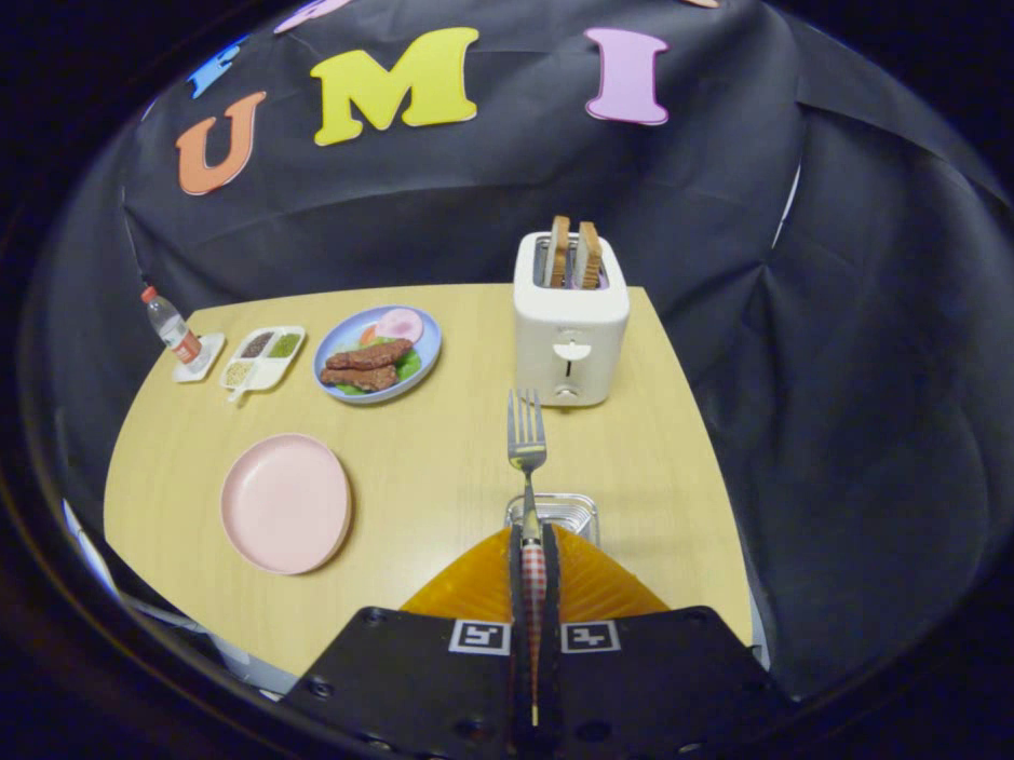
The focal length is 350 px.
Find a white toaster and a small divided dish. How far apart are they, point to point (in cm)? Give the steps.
White toaster: pixel (570, 319), depth: about 33.8 cm
Small divided dish: pixel (258, 353), depth: about 46.4 cm
Difference across the image: about 53.8 cm
Depth difference = 46.4 - 33.8 = 12.6 cm
Distance = sqrt(difference across the image^2 + depth difference^2) = sqrt(53.8^2 + 12.6^2) = 55.3 cm
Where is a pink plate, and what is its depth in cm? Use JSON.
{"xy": [287, 504], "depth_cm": 31.0}
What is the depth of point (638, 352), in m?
0.55
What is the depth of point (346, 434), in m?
0.40
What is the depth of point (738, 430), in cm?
90.7
